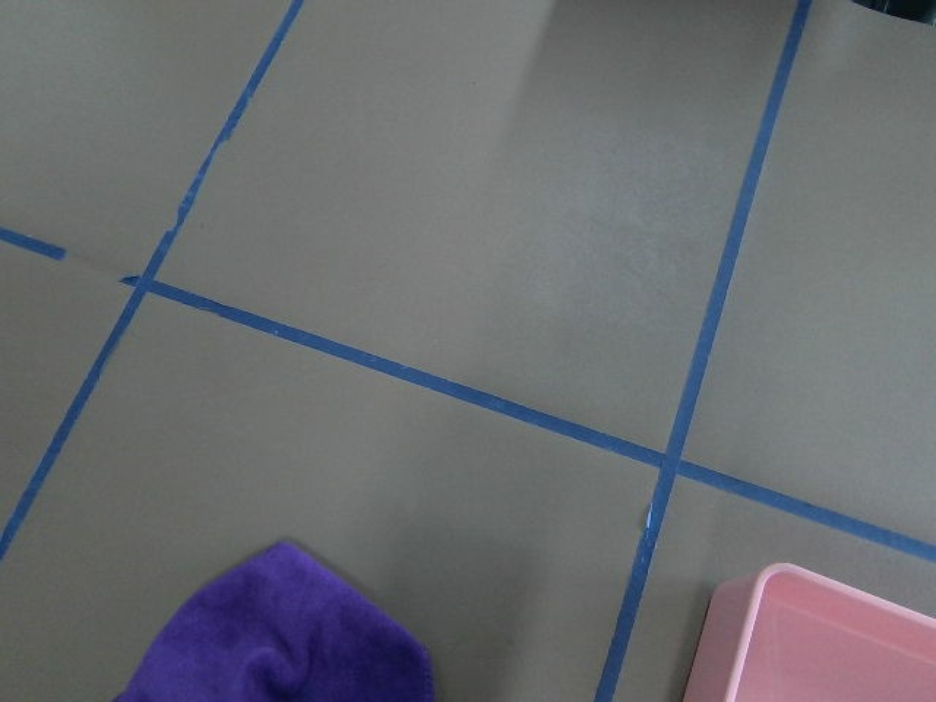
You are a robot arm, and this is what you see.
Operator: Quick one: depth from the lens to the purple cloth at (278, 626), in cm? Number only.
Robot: 41.8
